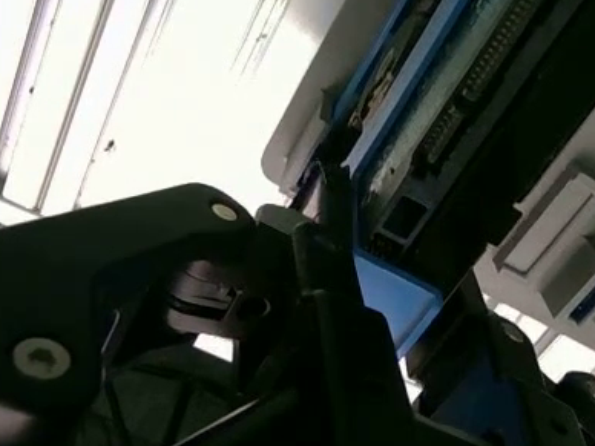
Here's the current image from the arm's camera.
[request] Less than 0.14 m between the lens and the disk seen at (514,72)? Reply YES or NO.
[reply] YES.
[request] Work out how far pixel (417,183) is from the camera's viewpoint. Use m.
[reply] 0.111 m.
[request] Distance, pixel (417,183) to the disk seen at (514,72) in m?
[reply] 0.025 m.
